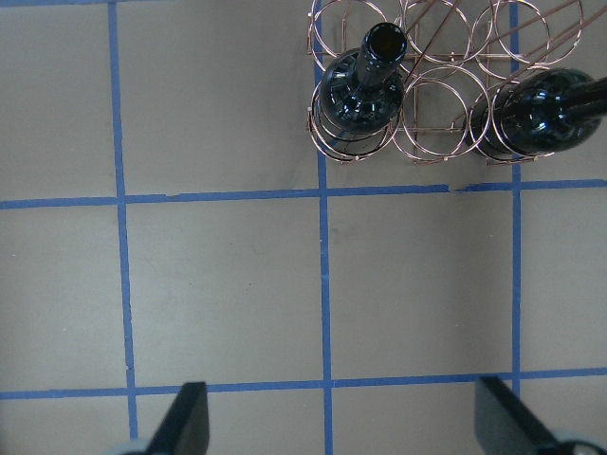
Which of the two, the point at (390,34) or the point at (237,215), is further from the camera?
point at (237,215)
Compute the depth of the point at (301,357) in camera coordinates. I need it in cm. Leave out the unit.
54.6
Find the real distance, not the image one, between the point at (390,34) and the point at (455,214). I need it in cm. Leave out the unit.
31.2
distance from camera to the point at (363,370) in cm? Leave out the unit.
54.8
